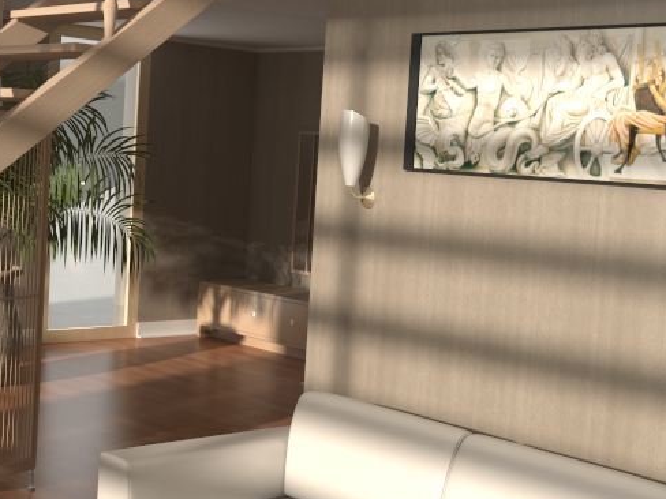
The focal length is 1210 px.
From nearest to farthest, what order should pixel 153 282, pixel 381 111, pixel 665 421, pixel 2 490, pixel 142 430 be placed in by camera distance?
pixel 665 421 < pixel 381 111 < pixel 2 490 < pixel 142 430 < pixel 153 282

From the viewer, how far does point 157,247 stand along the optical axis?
9.72m

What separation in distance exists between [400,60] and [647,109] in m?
1.07

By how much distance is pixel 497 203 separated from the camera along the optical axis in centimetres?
404

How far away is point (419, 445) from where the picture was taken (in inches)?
146

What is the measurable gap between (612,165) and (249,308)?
5.96m

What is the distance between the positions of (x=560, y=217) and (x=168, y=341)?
20.1 ft

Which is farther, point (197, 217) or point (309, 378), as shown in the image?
point (197, 217)

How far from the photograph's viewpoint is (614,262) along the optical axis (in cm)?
371

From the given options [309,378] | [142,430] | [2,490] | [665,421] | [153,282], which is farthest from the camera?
[153,282]

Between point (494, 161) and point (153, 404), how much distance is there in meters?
3.78

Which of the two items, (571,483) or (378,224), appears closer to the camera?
(571,483)

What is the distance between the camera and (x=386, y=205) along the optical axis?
442cm

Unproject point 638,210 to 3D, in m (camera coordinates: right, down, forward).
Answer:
(0.92, -0.12, 3.64)

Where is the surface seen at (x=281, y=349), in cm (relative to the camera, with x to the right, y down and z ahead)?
(-39, 77, 929)

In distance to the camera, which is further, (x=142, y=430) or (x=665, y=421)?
(x=142, y=430)

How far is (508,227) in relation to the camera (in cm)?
401

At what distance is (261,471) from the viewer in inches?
158

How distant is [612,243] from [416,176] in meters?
0.86

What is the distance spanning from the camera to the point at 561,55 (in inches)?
151

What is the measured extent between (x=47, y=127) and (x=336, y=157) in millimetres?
1183

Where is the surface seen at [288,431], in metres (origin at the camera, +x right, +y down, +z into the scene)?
(-0.15, 0.63, 4.21)

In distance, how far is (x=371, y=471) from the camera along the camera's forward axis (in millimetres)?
3794
